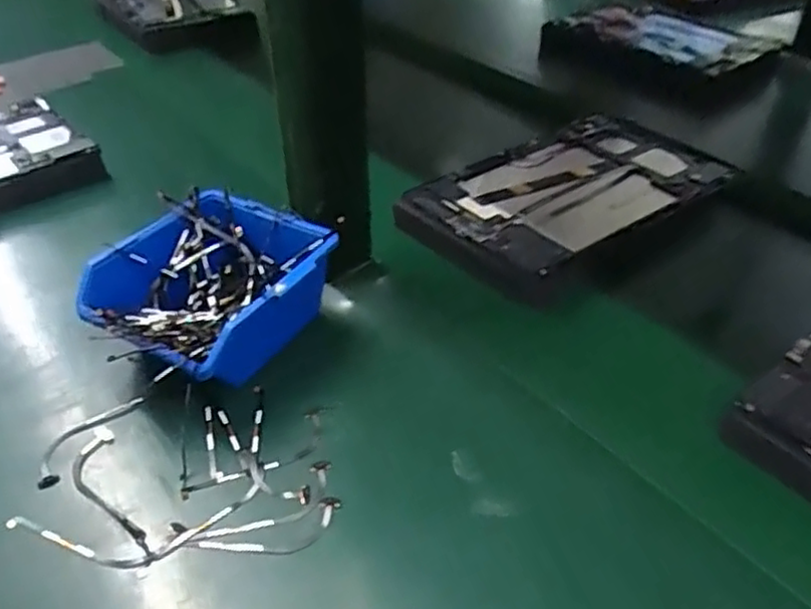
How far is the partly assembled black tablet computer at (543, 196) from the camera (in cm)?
56.6
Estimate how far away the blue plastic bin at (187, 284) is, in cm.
43.4
